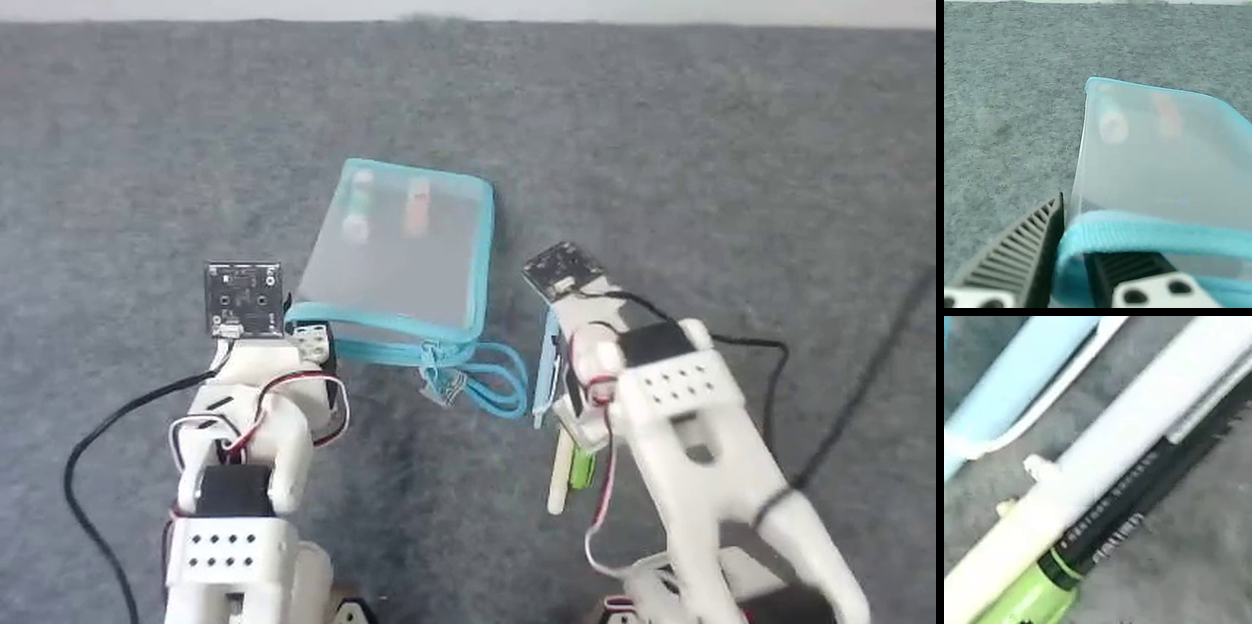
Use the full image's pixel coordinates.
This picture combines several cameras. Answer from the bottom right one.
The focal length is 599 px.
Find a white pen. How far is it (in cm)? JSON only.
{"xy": [1100, 463], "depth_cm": 12.8}
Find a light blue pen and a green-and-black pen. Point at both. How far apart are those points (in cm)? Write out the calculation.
Light blue pen: pixel (1048, 356), depth ≈ 12.4 cm
Green-and-black pen: pixel (1220, 395), depth ≈ 12.4 cm
Offset in the image plane ≈ 3.6 cm
Depth offset = 12.4 - 12.4 = 0.0 cm
Straight-line distance = √(offset in the image plane² + depth offset²) = √(3.6² + 0.0²) = 3.6 cm
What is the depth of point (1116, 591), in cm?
14.8
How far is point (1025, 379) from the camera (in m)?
0.125
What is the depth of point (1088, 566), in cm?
13.7
